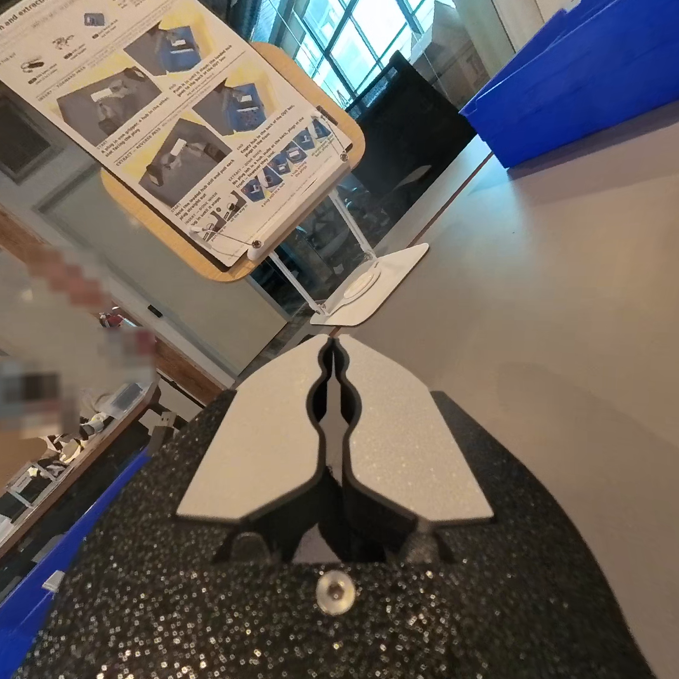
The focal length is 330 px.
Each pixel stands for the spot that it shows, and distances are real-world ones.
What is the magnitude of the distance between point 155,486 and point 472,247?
404mm

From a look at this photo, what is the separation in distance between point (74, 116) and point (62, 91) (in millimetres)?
39

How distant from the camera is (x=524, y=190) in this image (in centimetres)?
41.3

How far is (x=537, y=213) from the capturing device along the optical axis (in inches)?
13.79

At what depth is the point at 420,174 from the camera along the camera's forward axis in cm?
95.5

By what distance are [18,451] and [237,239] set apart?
5.654 ft

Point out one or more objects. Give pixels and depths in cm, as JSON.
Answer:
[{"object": "large blue bin", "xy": [604, 89], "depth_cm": 35.2}, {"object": "printed sheet", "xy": [159, 128], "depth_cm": 46.8}, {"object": "white flat base plate", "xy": [368, 284], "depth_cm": 53.6}, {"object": "bench", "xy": [578, 308], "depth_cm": 22.2}]

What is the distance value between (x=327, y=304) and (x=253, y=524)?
22.90 inches

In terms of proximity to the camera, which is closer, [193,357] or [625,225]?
[625,225]

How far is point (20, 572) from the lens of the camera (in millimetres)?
1382

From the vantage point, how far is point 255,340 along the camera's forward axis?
3.944 meters

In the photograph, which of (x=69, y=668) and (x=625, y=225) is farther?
(x=625, y=225)

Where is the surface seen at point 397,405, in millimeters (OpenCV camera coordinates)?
(15, 19, 90)

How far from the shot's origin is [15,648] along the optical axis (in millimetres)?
263

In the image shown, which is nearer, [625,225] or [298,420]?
[298,420]

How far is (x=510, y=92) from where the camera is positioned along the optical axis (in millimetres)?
413

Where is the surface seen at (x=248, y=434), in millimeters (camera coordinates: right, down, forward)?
(-23, 24, 80)

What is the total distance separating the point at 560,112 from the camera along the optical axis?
1.297 feet
